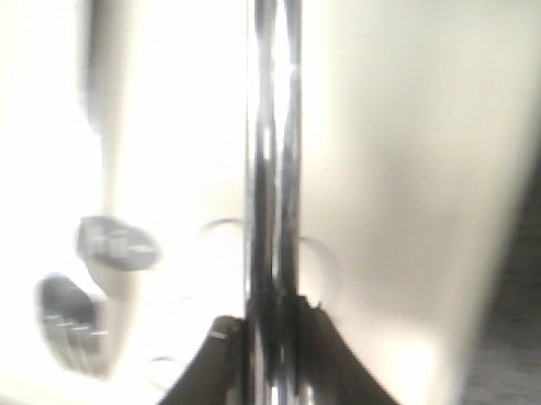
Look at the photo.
Input: What's the depth to the spot at 534,27?
Output: 141 millimeters
Input: Is the spot at 262,272 less than 60 millimeters away from where the picture was taken? Write 1 for yes and 0 for no.
Output: 0
Input: How much extra distance from the camera does the spot at 181,342 have compared with the spot at 214,49?
Output: 24 millimeters
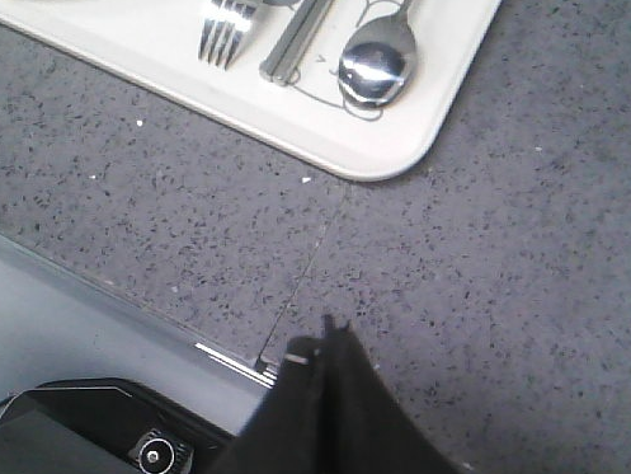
Input: What's the depth to the spot at 249,376?
Output: 276 millimeters
Input: Is the spot at 57,126 less than 600 millimeters away from where the picture was taken? Write 1 for yes and 0 for no.
Output: 1
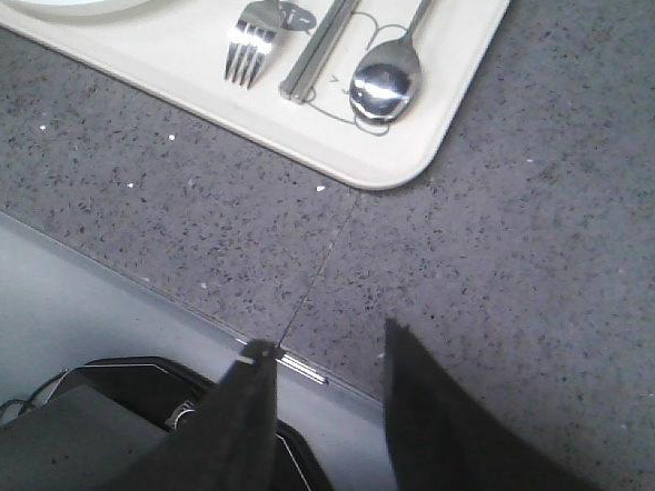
Input: What's the depth to the spot at 445,319?
Output: 272 millimeters
Input: Is the spot at 128,174 less than 700 millimeters away from where the picture was taken? Write 1 for yes and 0 for no.
Output: 1
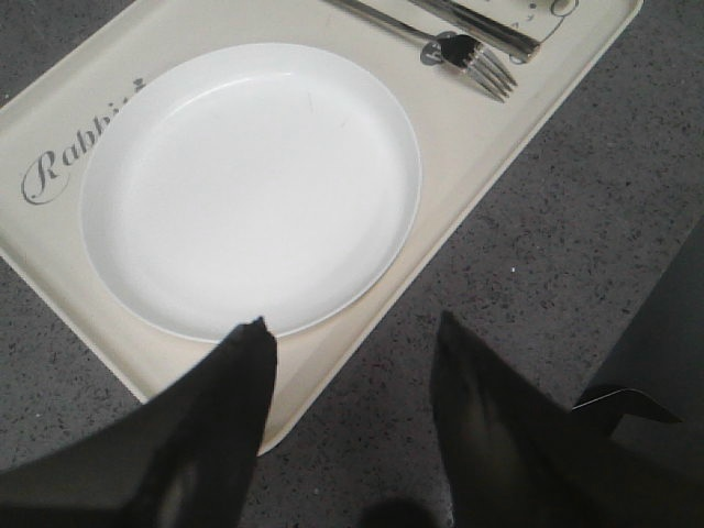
Input: What's the depth to the spot at 234,397?
Output: 94 millimeters
Input: Is the spot at 420,505 less than 300 millimeters away from where the picture was taken? Write 1 for yes and 0 for no.
Output: 1
